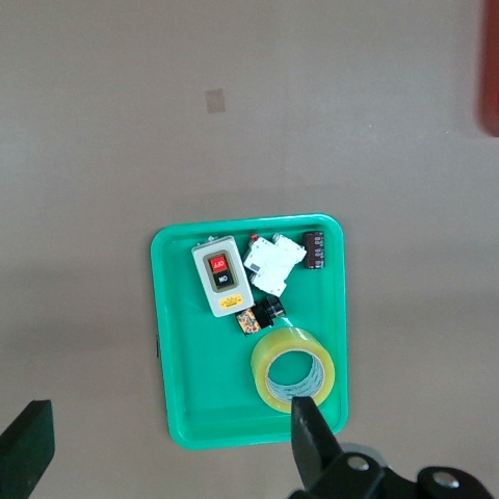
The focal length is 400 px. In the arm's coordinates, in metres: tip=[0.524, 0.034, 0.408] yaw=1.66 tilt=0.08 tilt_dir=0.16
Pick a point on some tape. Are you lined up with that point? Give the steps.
Tape: at (285, 340)
Going straight down, the gripper lands at: (190, 248)
Gap right in the picture: about 0.128 m
Gap up in the picture: about -0.122 m
Picture right, in the arm's axes = (cos(yaw), sin(yaw)) = (cos(1.66), sin(1.66)) = (-0.089, 0.996)
Picture up, in the arm's axes = (-sin(yaw), cos(yaw)) = (-0.996, -0.089)
Move = gap right * picture right + gap up * picture up = 0.128 * (-0.089, 0.996) + (-0.122) * (-0.996, -0.089) = (0.110, 0.138) m
Goal = tip + move = (0.524, 0.034) + (0.110, 0.138) = (0.634, 0.172) m
Distance to move = sqrt(0.110^2 + 0.138^2) = 0.176 m
Lined up (within 0.02 m)? 0.176 >= 0.02, so no
